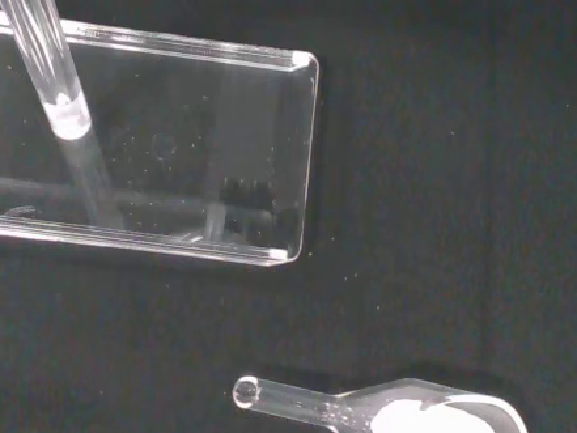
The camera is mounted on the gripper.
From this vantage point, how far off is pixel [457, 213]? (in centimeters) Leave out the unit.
33.3

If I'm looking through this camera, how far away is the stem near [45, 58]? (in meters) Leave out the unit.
0.268

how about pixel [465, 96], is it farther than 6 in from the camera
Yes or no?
yes

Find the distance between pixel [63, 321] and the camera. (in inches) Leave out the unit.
11.9

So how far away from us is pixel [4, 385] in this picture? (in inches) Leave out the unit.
11.5

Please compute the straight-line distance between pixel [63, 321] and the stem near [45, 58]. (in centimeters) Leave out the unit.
10.0

